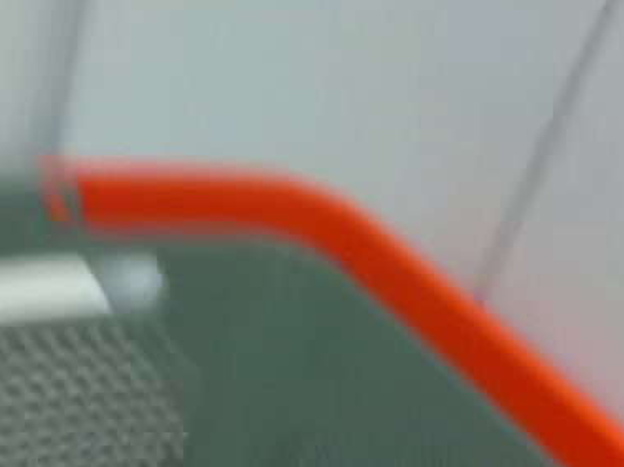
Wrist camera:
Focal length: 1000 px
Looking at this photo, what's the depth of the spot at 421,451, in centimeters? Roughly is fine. 40 cm
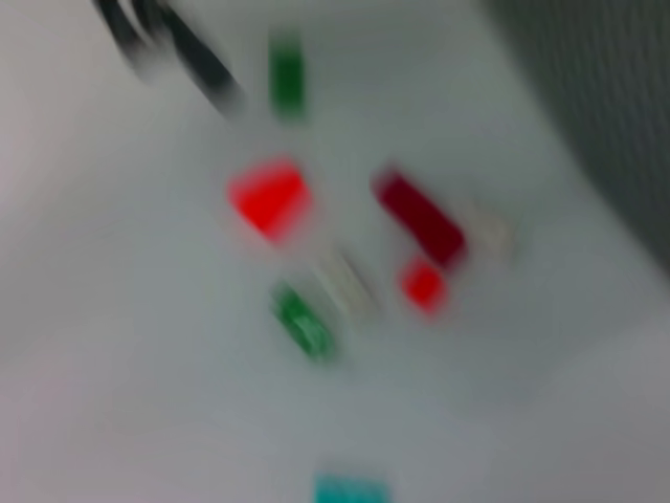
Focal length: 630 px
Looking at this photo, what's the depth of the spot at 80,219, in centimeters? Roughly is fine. 35 cm
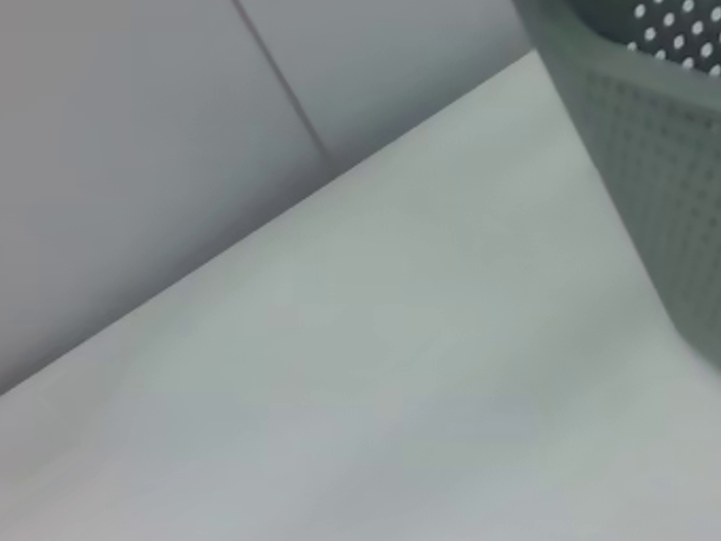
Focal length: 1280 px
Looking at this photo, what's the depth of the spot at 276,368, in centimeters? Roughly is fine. 66 cm
